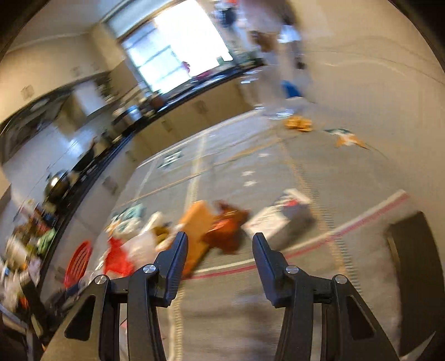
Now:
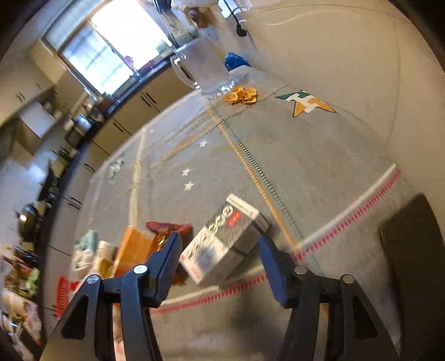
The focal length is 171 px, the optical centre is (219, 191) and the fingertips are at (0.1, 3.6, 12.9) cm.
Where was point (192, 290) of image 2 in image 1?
[242, 259]
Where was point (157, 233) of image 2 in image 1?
[225, 209]
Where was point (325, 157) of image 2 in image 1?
[355, 178]
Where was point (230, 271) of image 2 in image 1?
[281, 244]
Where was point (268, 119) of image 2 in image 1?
[316, 146]
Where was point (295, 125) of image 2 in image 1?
[336, 153]
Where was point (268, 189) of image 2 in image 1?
[312, 194]
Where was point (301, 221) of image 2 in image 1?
[333, 217]
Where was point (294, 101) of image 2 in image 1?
[337, 135]
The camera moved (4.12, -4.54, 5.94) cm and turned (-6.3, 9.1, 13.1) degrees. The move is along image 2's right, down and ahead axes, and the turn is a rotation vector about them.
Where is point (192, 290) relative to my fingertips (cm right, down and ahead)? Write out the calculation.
In image 1: (242, 259)
Lens distortion: too large to triangulate
Depth ~ 15.6 cm
Right of the camera ~ -2.9 cm
Down from the camera ~ 10.4 cm
Offset = (right, down, depth) - fingertips = (-2.9, 10.4, 15.6) - (0.1, 3.6, 12.9) = (-3.0, 6.8, 2.7) cm
Would closing now pinch that exact spot? no
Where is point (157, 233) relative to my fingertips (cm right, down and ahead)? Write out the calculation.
In image 1: (225, 209)
Lens distortion: too large to triangulate
Depth ~ 17.4 cm
Right of the camera ~ -6.7 cm
Down from the camera ~ 4.5 cm
Offset = (right, down, depth) - fingertips = (-6.7, 4.5, 17.4) - (0.1, 3.6, 12.9) = (-6.8, 0.9, 4.5) cm
Would closing now pinch that exact spot? no
